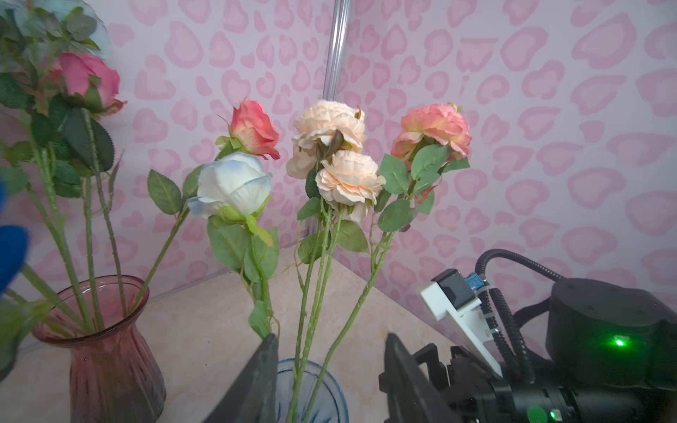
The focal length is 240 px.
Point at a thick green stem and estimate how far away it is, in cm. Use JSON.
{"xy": [389, 237], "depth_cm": 25.1}
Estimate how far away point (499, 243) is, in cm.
55.2
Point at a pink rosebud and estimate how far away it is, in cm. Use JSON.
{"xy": [252, 128], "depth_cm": 30.1}
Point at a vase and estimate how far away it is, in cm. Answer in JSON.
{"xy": [118, 391], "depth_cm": 30.1}
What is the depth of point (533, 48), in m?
0.46
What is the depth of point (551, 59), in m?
0.45
